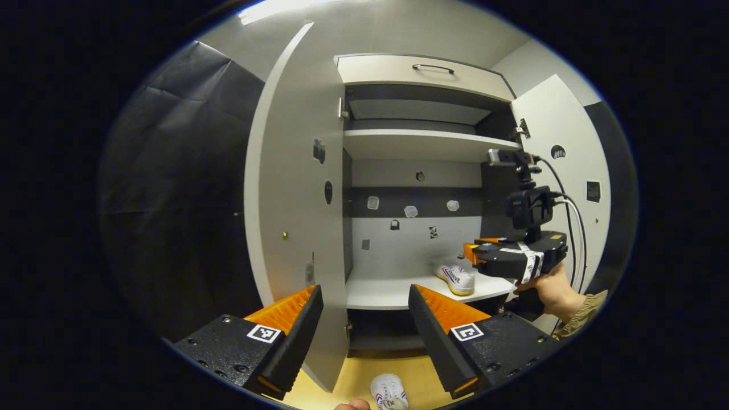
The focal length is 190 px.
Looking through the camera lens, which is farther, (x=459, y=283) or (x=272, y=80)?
(x=459, y=283)

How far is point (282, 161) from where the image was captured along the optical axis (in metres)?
0.145

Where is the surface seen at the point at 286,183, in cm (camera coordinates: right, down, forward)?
(-7.1, -2.4, 15.3)

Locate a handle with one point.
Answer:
(433, 68)

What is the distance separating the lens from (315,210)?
22.7cm

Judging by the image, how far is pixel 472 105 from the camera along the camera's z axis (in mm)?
409

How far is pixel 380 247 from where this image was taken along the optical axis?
0.610m

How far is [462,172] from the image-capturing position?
1.899ft

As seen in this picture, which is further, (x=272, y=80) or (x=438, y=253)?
(x=438, y=253)

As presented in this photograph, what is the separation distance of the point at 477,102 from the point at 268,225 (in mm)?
613

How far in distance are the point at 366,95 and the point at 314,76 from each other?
29.1cm

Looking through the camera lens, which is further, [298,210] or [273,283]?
[298,210]

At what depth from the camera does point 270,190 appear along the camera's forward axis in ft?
0.423

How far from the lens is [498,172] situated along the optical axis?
466 mm

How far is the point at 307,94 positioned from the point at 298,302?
0.246 metres

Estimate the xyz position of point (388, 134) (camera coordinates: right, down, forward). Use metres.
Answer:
(0.053, -0.180, 0.367)

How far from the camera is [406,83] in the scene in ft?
1.155

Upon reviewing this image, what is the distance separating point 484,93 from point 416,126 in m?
0.298
